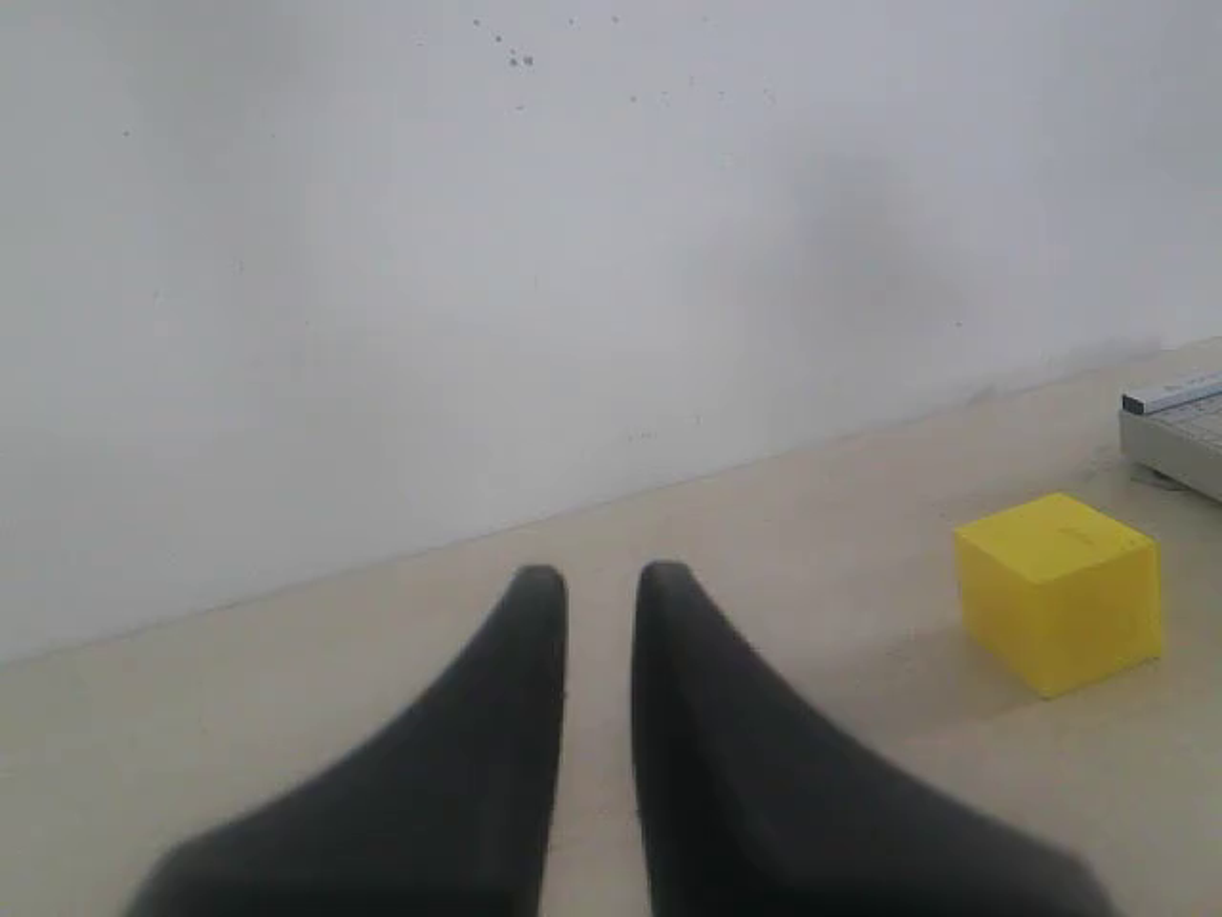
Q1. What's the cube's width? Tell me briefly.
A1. About 9.1 centimeters, judging by the image.

